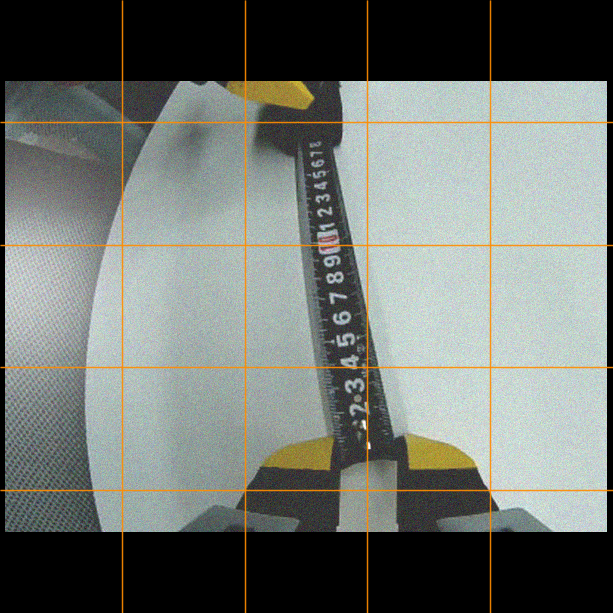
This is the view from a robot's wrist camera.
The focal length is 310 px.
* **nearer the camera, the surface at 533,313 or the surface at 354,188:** the surface at 533,313
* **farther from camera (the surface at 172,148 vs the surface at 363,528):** the surface at 172,148
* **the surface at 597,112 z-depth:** 15.7 cm
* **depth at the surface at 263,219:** 18.5 cm
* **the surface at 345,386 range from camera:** 11.6 cm
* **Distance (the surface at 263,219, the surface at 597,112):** 32.9 cm
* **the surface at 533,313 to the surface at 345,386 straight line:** 10.2 cm
